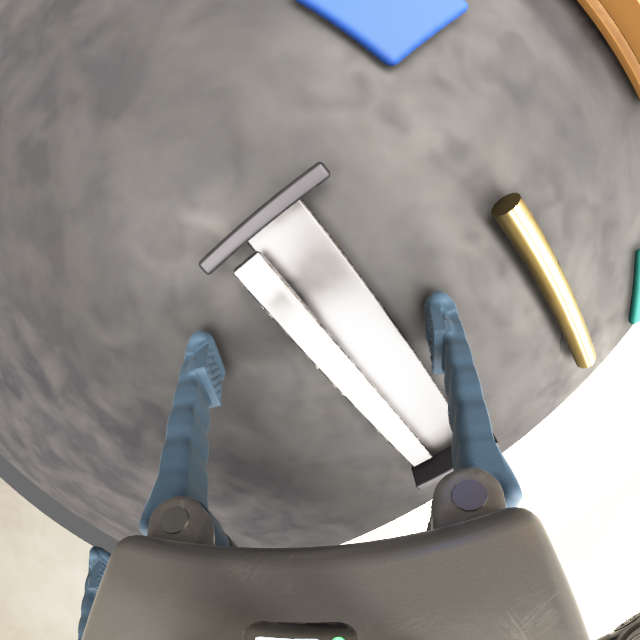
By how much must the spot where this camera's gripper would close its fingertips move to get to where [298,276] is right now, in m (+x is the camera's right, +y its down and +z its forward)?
(-0.011, -0.031, -0.023)

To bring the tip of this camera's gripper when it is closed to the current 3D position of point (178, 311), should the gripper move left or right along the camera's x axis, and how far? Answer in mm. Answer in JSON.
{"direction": "left", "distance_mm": 84}

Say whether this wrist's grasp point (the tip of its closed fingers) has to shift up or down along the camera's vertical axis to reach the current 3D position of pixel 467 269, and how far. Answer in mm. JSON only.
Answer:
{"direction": "up", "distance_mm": 37}

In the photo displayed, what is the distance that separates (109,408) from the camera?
206 millimetres

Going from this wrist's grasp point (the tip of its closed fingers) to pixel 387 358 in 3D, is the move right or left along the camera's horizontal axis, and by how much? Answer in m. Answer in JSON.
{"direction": "right", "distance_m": 0.039}

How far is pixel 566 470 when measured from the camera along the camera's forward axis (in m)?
1.76

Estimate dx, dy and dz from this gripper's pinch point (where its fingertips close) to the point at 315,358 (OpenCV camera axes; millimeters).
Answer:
(-2, 12, -12)

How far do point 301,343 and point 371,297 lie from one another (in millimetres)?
44

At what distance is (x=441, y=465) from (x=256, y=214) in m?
0.21

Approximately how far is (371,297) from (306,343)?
42mm

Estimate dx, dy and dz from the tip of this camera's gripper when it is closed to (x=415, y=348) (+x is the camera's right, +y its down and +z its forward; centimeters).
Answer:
(5.9, 0.9, 0.4)

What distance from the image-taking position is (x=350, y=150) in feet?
0.44

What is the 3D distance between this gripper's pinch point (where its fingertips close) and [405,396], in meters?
0.07

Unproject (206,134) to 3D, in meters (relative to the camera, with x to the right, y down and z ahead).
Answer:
(-0.057, -0.094, 0.128)

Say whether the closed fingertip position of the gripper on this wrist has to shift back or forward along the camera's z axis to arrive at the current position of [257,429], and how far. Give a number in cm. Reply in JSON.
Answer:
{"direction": "forward", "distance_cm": 3.3}

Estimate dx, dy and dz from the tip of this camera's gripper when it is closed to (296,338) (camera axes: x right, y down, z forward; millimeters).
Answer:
(-12, 1, -17)

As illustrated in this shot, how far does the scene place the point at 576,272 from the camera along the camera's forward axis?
0.519 ft

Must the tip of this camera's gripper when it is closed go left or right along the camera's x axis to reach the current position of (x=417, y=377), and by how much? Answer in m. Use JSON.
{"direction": "right", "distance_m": 0.060}

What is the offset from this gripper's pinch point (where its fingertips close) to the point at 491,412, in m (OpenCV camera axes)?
(0.135, 0.064, 0.031)

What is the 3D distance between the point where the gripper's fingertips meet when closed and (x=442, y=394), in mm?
92
